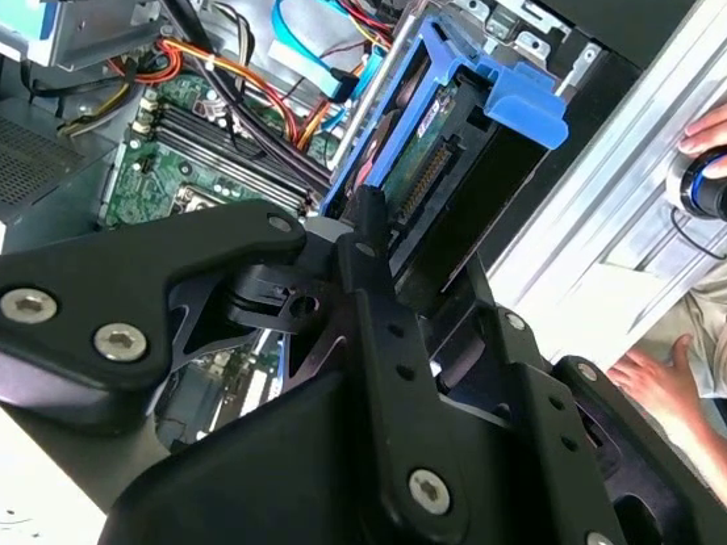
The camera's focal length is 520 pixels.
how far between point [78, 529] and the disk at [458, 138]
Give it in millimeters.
About 105 millimeters apart.

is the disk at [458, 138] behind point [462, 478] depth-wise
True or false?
true

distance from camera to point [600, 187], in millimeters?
443 millimeters or so.

